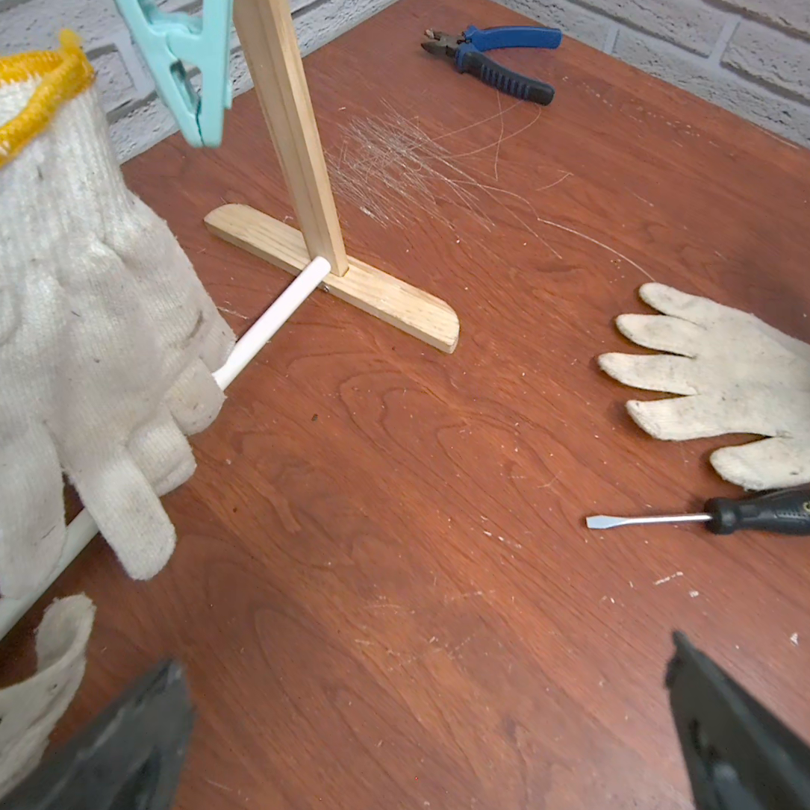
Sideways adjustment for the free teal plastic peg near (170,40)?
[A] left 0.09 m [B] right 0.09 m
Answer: A
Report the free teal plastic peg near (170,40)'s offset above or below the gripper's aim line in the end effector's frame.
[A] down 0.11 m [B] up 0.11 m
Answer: B
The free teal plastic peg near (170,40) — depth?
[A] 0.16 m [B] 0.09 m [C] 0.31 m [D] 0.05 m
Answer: A
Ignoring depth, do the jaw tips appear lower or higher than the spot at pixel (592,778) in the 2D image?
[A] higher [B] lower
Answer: A
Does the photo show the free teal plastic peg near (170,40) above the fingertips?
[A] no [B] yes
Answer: B
